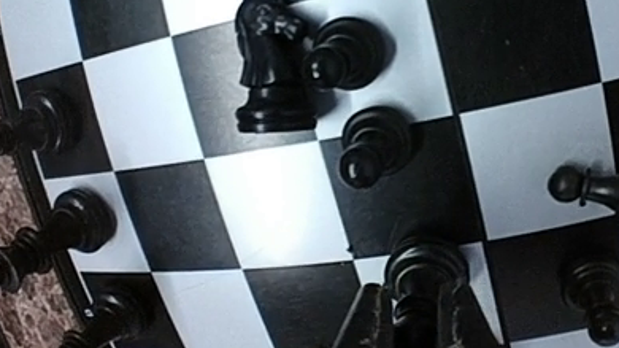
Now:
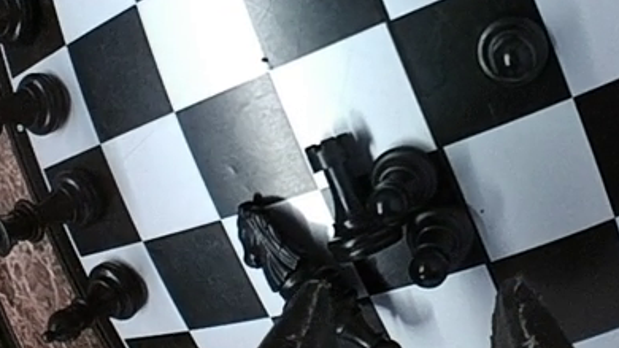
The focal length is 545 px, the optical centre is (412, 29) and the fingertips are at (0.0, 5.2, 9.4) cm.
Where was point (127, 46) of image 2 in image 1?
[190, 197]
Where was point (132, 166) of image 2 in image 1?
[187, 300]
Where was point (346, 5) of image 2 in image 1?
[444, 219]
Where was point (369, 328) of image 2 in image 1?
out of view
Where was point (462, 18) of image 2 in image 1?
[553, 248]
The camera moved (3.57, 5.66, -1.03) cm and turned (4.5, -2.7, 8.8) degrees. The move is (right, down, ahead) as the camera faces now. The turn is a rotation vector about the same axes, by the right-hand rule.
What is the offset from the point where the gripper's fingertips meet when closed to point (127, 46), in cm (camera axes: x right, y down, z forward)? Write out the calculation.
Match in image 1: (190, 197)
Lens distortion: large, but it mostly cancels out here
With the camera's turn undone = (190, 197) rotated by (-4.5, 2.7, -8.8) degrees = (245, 273)
Parallax in y = 273 − 46 = 227 px
Pixels from centre = 273 − 29 = 244 px
Depth = (focal length × move down − pixels from centre × move ahead) ÷ parallax = (545 × 5.66 − 244 × (-1.03)) ÷ 227 = (3084.7 − (-251.32)) ÷ 227 = 3336.02 ÷ 227 = 14.7 cm
Right of the camera ≈ -8.5 cm
Down from the camera ≈ 0.5 cm
From the fingertips = (right, down, depth) − fingertips = (-8.5, 0.5, 14.7) − (0.0, 5.2, 9.4) = (-8.5, -4.7, 5.3) cm
If I closed now, would that point be between the fingertips? no
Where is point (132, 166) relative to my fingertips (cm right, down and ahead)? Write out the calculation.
Match in image 1: (187, 300)
Lens distortion: too large to triangulate
Estimated depth ≈ 13.9 cm
Right of the camera ≈ -8.0 cm
Down from the camera ≈ 3.9 cm
From the fingertips = (right, down, depth) − fingertips = (-8.0, 3.9, 13.9) − (0.0, 5.2, 9.4) = (-8.0, -1.3, 4.5) cm
If I closed now, would that point be between the fingertips? no
